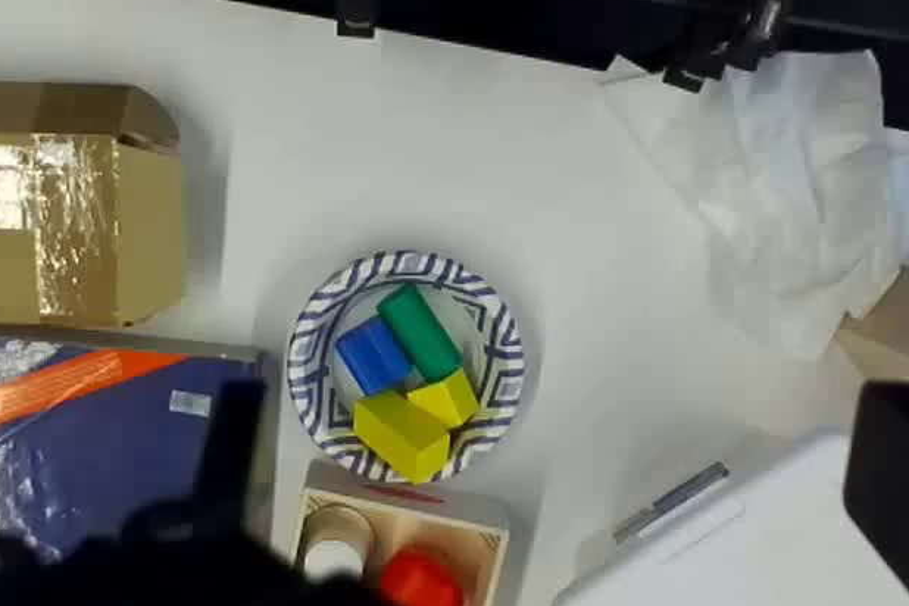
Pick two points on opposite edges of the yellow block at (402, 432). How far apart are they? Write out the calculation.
Real size: about 6.6 cm
Endpoints: (362, 398), (442, 466)
Apparent size = sqrt((442 - 362)^2 + (466 - 398)^2) = 105 px
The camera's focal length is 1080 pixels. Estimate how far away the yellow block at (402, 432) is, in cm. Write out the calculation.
Depth = focal length * real size / apparent size = 1080 * 6.6 / 105 = 67.9 cm
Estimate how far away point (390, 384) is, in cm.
68.1
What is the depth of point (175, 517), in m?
0.12
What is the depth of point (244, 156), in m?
0.71
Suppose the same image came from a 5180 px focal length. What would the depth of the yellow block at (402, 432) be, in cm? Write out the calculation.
Depth = focal length * real size / apparent size = 5180 * 6.6 / 105 = 325.6 cm
